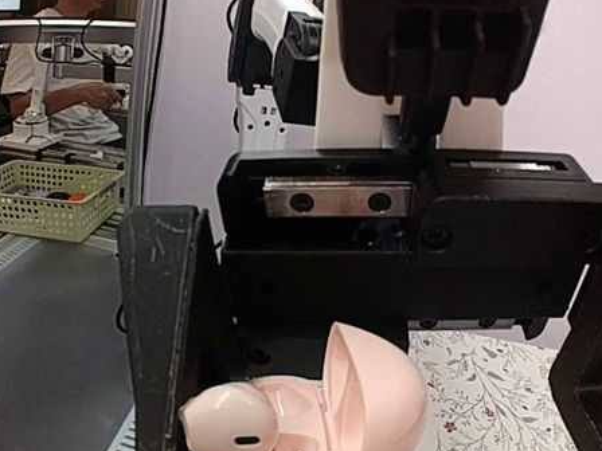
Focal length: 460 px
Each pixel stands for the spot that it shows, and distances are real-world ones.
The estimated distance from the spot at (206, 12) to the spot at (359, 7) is 66.9 cm.
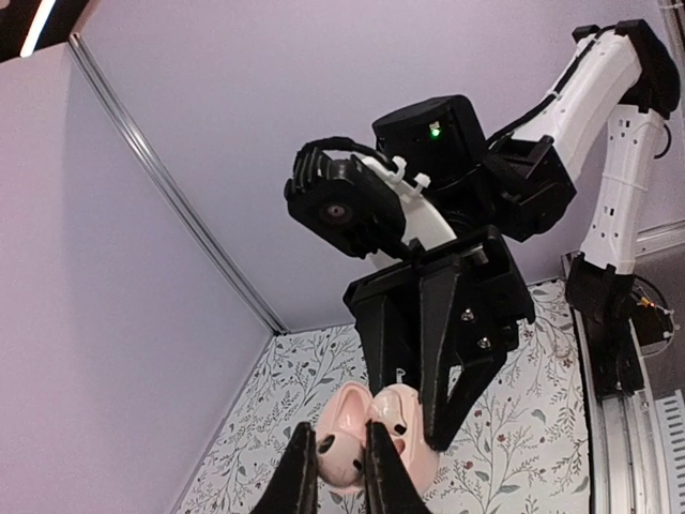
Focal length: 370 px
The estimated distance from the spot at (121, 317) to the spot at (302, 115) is 52.8 cm.
